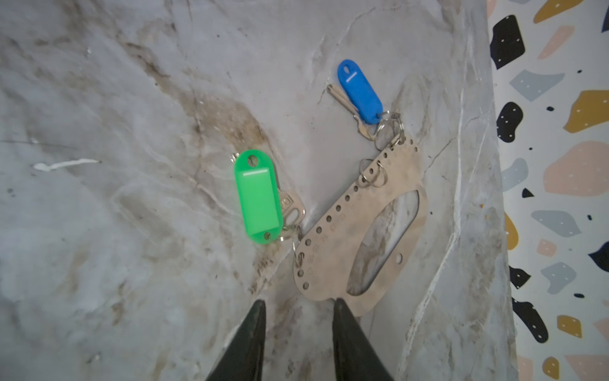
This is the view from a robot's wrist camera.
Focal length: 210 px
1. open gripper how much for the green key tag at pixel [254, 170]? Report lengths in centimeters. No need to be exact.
About 2 centimeters across.
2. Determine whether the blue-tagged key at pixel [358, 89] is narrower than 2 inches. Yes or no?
Yes
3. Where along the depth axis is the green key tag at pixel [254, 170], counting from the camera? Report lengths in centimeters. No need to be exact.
I'd estimate 11 centimeters.
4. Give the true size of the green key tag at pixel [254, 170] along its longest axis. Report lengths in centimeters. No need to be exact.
That's around 5 centimeters.
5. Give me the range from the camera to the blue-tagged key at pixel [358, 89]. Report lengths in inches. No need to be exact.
Depth: 6 inches.
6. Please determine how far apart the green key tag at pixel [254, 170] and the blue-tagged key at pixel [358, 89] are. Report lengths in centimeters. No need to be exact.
roughly 9 centimeters
